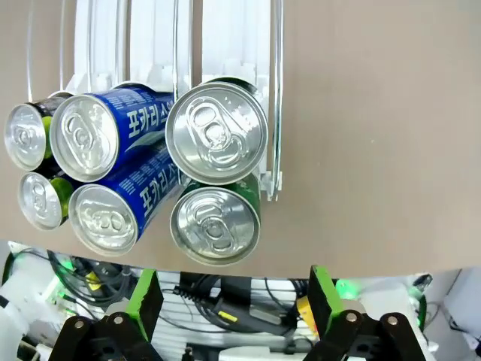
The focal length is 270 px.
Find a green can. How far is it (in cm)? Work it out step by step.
Position in the image: (214, 219)
Edge pixels: (170, 228), (259, 217)
Apparent size = sqrt((259 - 170)^2 + (228 - 217)^2) = 90 px
Real size: about 5.1 cm
Depth = focal length * real size / apparent size = 270 * 5.1 / 90 = 15.3 cm
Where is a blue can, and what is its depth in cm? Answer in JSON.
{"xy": [101, 131], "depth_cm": 13.6}
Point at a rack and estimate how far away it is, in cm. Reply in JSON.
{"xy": [114, 29], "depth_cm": 23.1}
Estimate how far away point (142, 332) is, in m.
0.095
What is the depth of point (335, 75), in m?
0.244
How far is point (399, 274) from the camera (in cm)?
32.9
